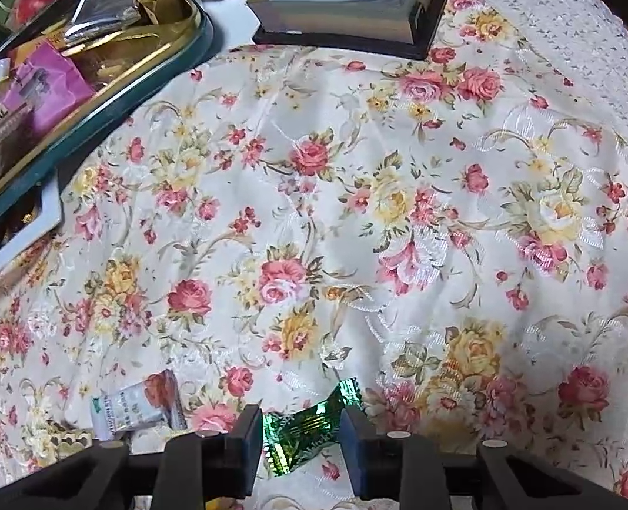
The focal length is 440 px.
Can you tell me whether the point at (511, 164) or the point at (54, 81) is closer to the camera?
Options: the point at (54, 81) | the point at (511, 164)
the point at (511, 164)
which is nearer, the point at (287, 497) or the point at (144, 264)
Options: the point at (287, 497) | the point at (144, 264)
the point at (287, 497)
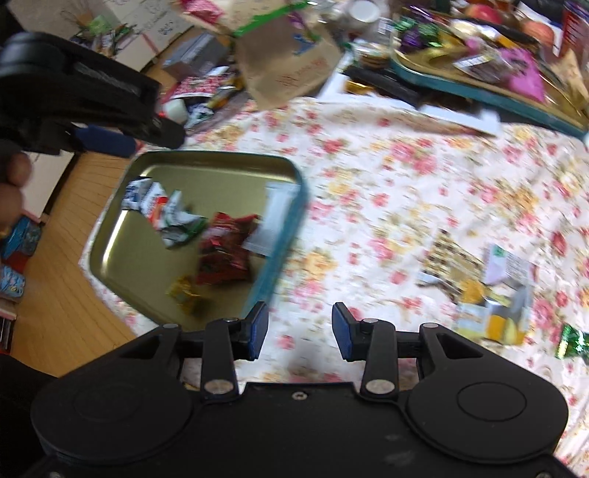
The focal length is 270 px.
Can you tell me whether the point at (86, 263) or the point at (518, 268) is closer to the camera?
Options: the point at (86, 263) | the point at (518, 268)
the point at (518, 268)
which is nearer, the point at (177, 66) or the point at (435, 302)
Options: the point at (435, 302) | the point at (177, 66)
the point at (435, 302)
